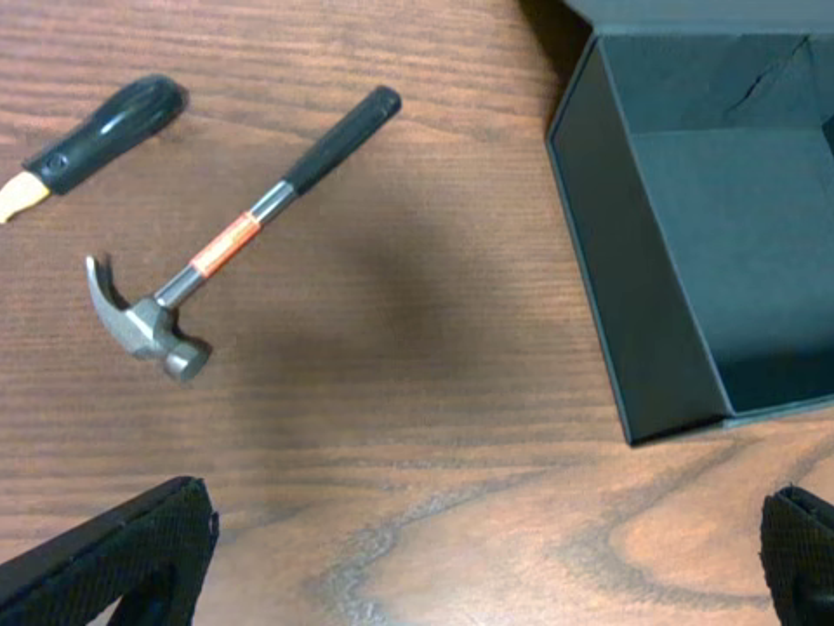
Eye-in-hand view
**Question:** How far is the hammer @ <141, 324> in front of your fingers, counting only the gripper's forward direction, in cm? Just the number.
**Answer:** 13.8

**Question:** Please say whether the hammer @ <141, 324> lies to the right of the robot's hand. (yes/no)
**Answer:** no

